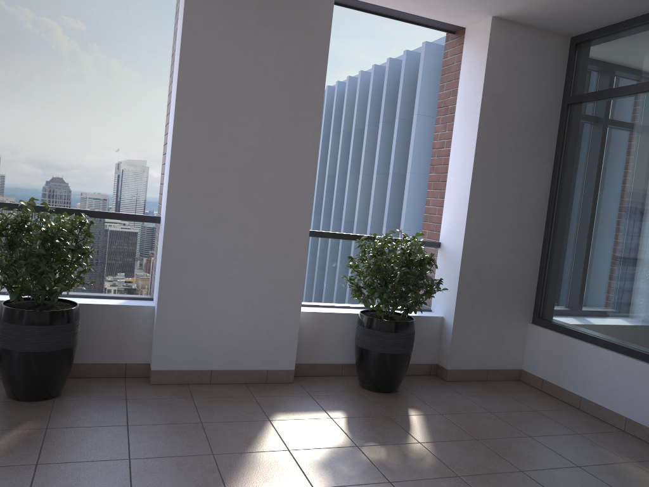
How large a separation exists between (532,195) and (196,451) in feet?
10.9

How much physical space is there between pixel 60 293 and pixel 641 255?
12.5 feet

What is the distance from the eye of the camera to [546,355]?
457 centimetres

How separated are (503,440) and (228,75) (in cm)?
290

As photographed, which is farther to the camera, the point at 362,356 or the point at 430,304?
the point at 430,304

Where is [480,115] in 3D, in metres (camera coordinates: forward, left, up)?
(4.40, -1.22, 1.01)

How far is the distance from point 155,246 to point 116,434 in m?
1.44

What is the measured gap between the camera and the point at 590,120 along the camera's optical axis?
14.5 ft

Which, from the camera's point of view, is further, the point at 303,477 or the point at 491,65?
the point at 491,65

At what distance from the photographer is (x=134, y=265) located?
3950 millimetres

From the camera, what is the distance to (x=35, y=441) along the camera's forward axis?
9.09 ft

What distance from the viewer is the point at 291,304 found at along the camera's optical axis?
4.02 metres

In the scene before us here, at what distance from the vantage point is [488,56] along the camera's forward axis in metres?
4.38

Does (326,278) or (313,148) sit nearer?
(313,148)

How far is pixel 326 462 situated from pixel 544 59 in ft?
11.8

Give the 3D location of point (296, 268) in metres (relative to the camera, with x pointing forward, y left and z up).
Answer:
(4.01, 0.20, -0.18)

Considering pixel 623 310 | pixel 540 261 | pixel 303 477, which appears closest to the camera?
pixel 303 477

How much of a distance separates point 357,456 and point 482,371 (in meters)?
2.02

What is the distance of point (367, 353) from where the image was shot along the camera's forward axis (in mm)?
4033

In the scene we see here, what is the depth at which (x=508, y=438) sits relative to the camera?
11.4ft

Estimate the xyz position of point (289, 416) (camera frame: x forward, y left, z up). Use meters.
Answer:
(3.46, 0.21, -1.06)

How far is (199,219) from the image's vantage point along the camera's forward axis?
3.73 meters

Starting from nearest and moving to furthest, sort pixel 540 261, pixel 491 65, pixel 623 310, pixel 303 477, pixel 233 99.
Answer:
pixel 303 477
pixel 233 99
pixel 623 310
pixel 491 65
pixel 540 261
